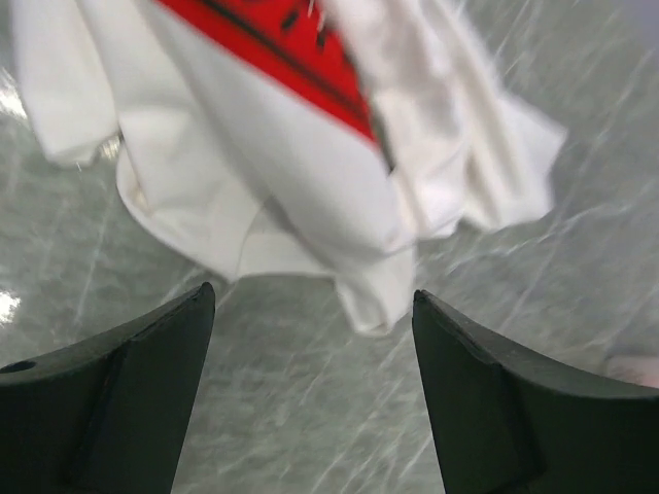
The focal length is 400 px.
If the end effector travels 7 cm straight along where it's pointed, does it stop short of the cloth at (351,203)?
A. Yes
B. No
A
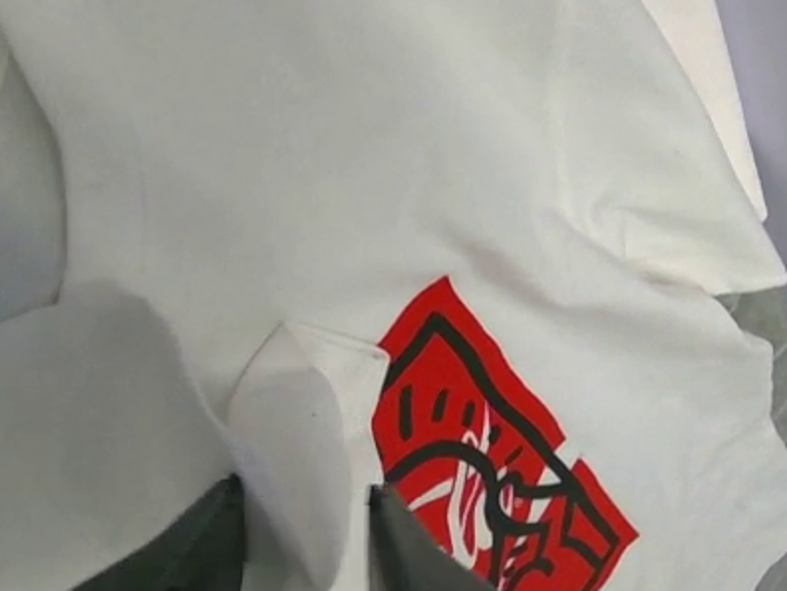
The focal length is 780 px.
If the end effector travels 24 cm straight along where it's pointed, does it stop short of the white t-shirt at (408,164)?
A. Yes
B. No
B
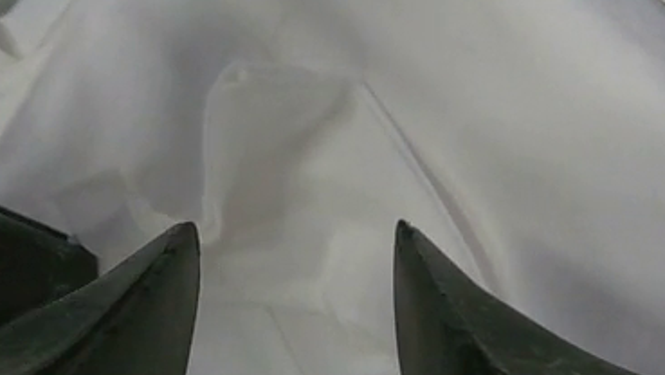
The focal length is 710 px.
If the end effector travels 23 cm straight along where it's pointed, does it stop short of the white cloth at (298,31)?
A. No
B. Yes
A
